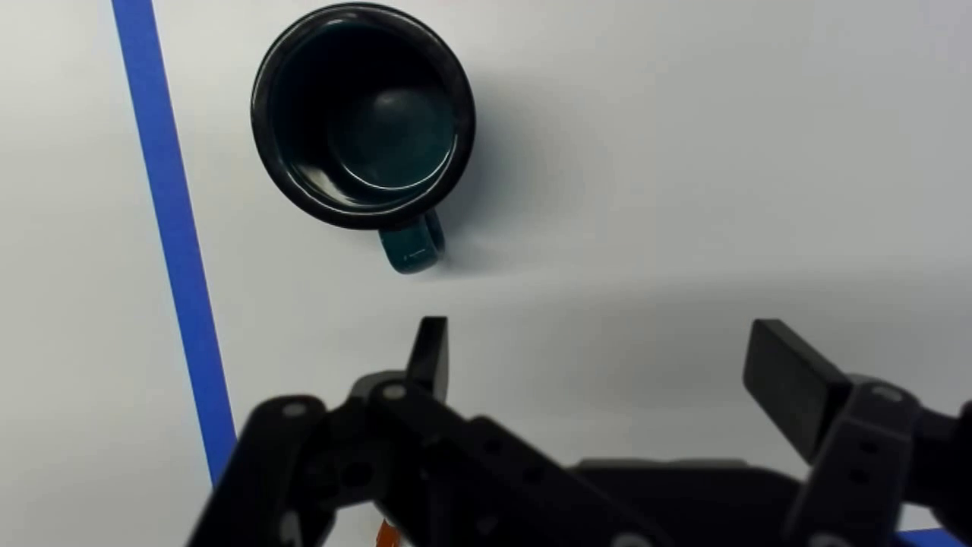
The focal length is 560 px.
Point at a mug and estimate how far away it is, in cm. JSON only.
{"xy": [362, 111], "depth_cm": 33.1}
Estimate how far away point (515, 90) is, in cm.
33.9
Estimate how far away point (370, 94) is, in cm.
32.9
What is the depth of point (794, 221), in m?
0.358
